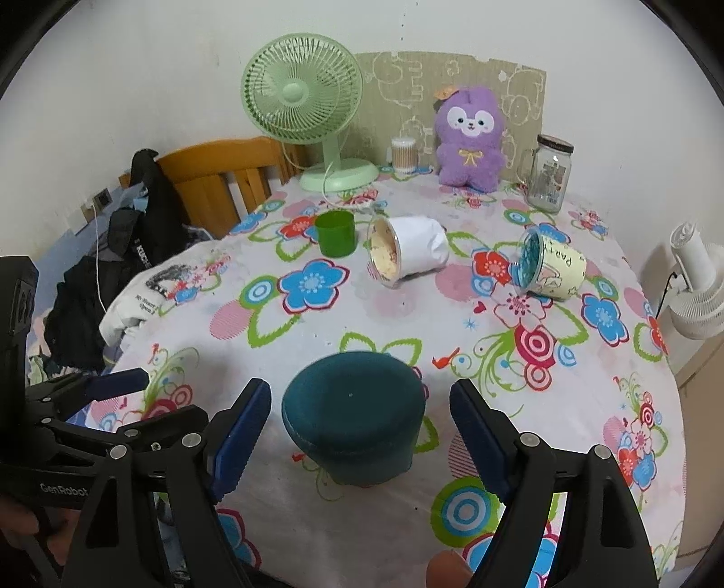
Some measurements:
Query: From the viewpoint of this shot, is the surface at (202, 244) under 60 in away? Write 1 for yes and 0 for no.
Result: 1
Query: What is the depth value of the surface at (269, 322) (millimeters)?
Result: ~295 mm
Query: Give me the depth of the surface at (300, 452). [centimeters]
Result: ~19.5 cm
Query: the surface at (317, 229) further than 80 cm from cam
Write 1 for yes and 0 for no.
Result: 0
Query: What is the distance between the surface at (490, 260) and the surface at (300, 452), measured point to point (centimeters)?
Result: ~31.0 cm
